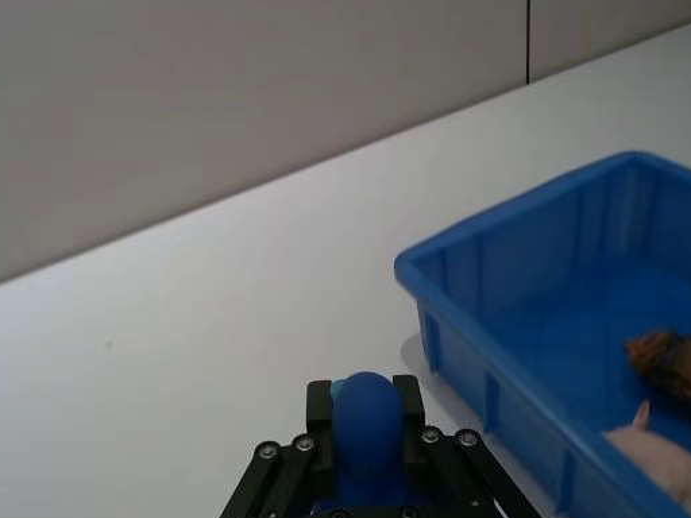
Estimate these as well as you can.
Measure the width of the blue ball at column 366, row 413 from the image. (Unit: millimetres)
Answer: 20 mm
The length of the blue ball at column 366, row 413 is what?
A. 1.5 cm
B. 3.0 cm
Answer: B. 3.0 cm
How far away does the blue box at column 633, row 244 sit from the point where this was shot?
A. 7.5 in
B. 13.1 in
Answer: B. 13.1 in
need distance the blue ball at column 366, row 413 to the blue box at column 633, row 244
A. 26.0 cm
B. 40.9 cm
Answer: A. 26.0 cm
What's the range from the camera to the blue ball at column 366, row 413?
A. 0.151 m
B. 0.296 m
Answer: A. 0.151 m
